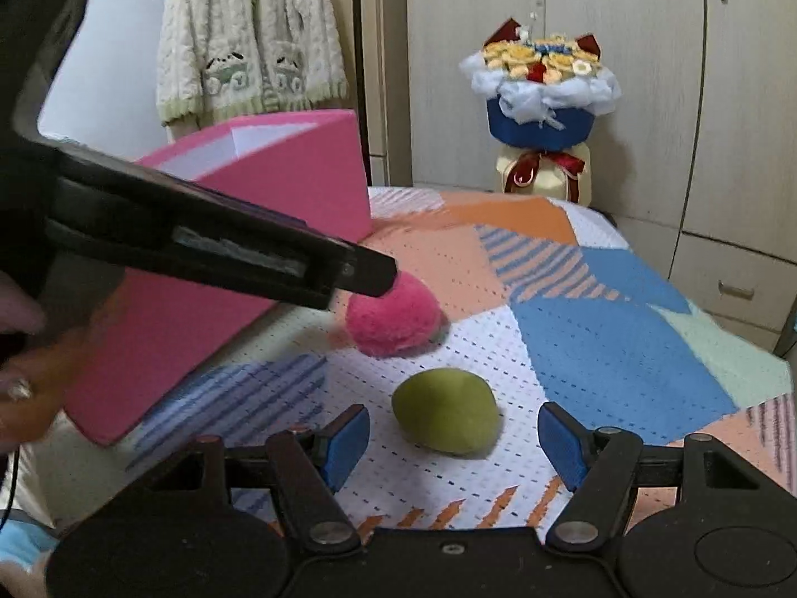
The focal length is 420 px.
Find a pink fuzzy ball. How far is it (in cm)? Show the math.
Pixel: (398, 320)
Edges: (352, 337), (434, 296)
Apparent span = sqrt((434 - 352)^2 + (337 - 296)^2) = 92 px
Physical span: about 5.6 cm
Distance from the camera = focal length * physical span / apparent span = 420 * 5.6 / 92 = 25.6 cm
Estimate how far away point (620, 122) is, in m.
0.778
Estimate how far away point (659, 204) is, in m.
0.831
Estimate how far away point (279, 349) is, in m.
0.263
